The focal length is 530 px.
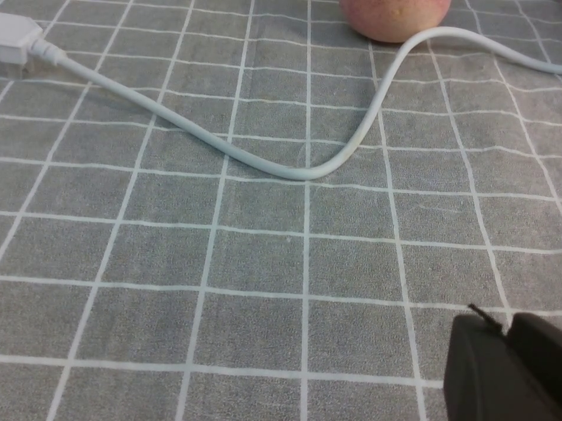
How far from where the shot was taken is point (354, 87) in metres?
0.361

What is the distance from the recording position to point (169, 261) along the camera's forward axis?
0.239 metres

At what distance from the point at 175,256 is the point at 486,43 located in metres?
0.303

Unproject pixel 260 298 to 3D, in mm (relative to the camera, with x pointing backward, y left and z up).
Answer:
(-232, 9, -39)

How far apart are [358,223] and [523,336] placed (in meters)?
0.168

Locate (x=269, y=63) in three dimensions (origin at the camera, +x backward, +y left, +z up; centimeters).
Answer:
(-36.9, 0.8, 10.1)

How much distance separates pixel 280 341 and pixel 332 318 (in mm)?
26

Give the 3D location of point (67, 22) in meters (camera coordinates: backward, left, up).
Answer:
(-0.372, 0.146, 0.129)

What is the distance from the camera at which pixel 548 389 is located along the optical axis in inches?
3.69

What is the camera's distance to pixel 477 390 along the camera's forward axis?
89 millimetres

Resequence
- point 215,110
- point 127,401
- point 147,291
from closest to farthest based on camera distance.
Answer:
point 127,401 → point 147,291 → point 215,110

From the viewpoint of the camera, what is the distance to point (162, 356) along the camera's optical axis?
207mm

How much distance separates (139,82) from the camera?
0.333 m

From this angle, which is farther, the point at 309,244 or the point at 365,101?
the point at 365,101

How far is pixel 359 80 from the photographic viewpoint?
36.7cm

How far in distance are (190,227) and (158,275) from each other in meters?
0.031

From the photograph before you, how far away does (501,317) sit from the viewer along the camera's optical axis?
241mm

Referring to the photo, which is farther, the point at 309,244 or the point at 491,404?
the point at 309,244

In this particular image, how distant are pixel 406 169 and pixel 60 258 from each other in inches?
7.45

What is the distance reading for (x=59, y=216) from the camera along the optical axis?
0.819 ft

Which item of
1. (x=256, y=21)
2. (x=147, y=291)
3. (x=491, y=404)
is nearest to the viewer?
(x=491, y=404)

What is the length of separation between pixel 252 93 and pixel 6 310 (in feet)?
0.637
